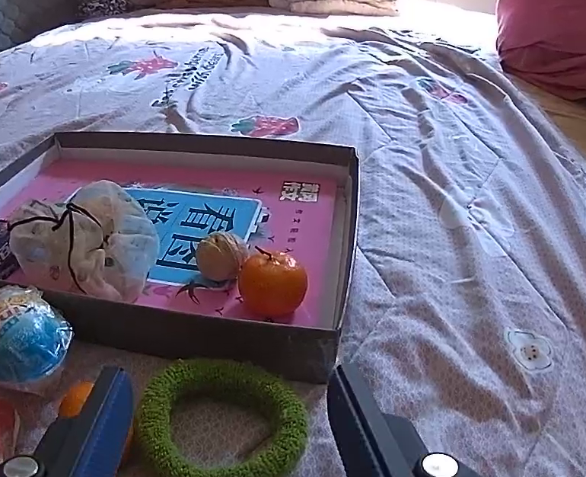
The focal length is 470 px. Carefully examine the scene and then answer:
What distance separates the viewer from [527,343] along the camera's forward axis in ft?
0.822

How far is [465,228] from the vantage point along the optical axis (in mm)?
335

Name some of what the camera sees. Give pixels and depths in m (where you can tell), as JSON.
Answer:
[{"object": "green ring", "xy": [222, 428]}, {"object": "shallow grey box", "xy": [116, 325], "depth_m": 0.230}]

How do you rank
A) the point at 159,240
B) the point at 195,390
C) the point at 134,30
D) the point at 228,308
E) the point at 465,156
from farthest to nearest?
the point at 134,30 → the point at 465,156 → the point at 159,240 → the point at 228,308 → the point at 195,390

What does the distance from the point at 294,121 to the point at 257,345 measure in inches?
13.52

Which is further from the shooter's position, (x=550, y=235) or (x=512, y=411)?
(x=550, y=235)

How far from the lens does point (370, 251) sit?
1.071 ft

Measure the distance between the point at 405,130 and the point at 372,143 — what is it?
0.200 ft

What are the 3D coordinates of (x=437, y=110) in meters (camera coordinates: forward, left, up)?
(0.549, -0.183, 0.158)

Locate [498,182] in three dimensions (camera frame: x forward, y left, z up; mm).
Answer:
(421, -200, 55)

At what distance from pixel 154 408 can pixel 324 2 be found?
1.190 metres

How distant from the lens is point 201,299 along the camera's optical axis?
272 mm

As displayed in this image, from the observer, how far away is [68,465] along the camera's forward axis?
7.2cm

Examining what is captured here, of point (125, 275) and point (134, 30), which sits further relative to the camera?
point (134, 30)

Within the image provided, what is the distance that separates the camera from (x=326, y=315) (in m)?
0.261

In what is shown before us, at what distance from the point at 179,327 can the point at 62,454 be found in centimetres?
14.8

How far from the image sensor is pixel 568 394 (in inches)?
8.74

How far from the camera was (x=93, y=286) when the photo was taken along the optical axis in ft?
0.805
